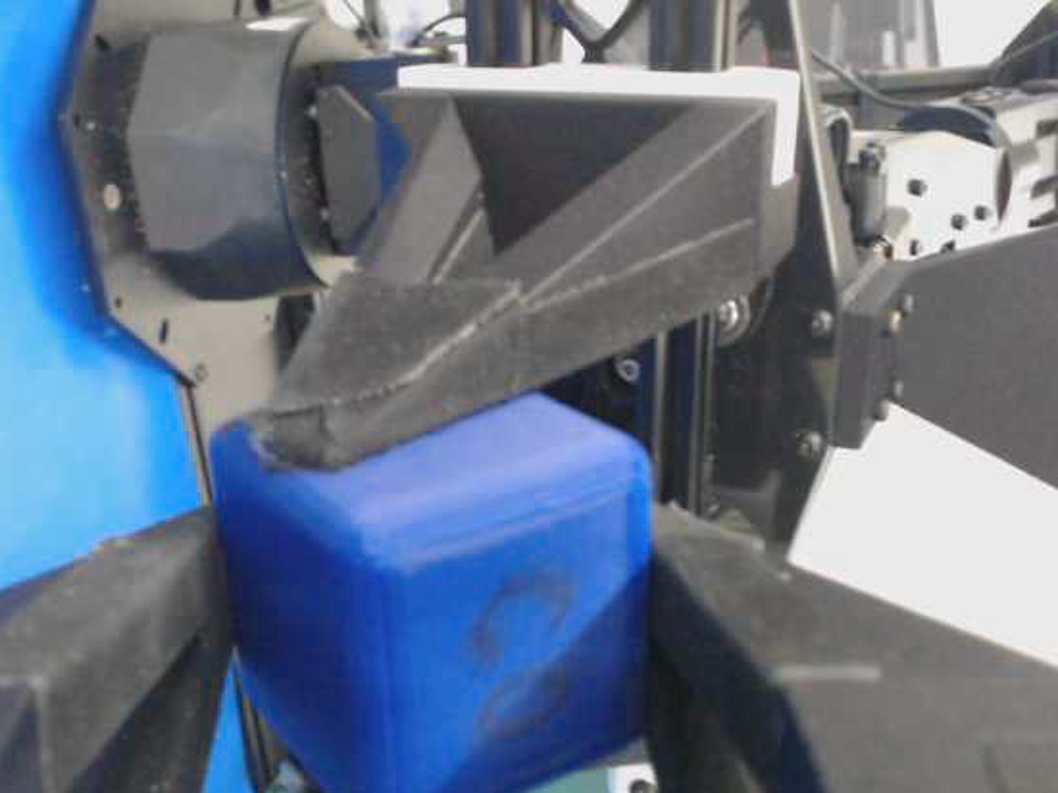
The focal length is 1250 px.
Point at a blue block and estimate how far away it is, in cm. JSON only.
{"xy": [439, 595], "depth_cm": 12.3}
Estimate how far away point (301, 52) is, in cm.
53.2
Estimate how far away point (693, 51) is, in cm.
18.7
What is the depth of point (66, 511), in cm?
53.8
